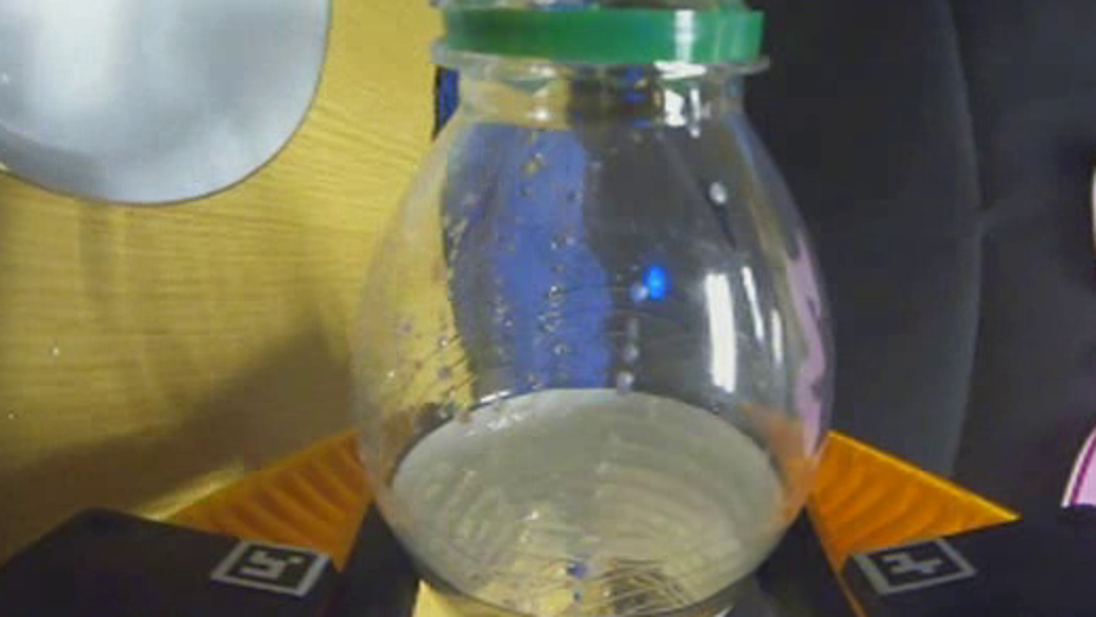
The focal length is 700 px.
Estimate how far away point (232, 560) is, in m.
0.074
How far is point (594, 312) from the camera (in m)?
0.079
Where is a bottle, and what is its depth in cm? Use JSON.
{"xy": [588, 310], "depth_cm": 7.9}
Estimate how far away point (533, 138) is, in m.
0.080
